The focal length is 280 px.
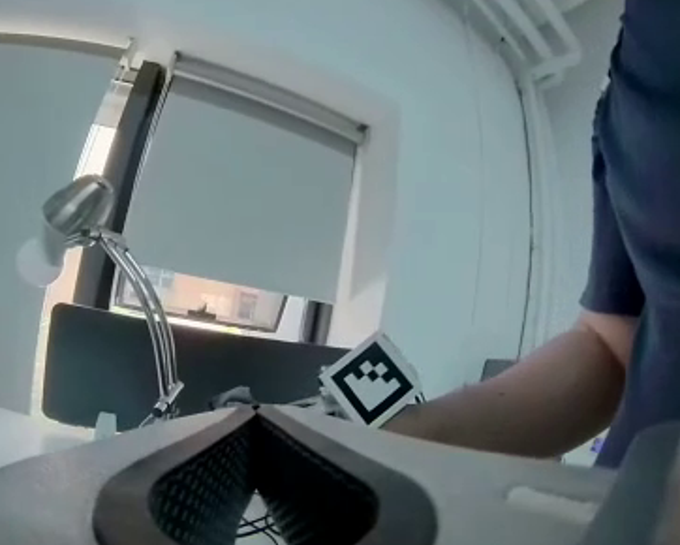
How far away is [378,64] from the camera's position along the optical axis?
89.5cm

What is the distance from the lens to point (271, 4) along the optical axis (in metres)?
0.685

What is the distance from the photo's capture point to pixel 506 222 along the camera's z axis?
4.245 ft

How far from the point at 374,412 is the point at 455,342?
0.924m

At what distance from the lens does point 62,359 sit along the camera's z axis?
1.102 ft

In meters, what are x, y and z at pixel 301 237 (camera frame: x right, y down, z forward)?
(-0.119, -0.111, 0.888)

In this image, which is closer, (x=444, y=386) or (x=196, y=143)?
(x=196, y=143)

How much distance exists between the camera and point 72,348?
347mm

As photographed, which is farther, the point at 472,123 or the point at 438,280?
the point at 472,123

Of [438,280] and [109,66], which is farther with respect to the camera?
[438,280]

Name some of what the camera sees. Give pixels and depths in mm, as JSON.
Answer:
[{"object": "lamp", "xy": [81, 205], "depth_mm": 170}]

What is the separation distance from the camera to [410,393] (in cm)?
23.2

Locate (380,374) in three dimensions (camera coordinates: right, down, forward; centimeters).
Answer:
(3.6, 8.5, 23.6)

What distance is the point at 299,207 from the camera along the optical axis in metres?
0.886

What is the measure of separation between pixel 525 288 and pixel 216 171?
1.497 m

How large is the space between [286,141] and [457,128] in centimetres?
72.5

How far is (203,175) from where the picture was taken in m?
0.727

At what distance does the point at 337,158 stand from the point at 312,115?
0.562 feet
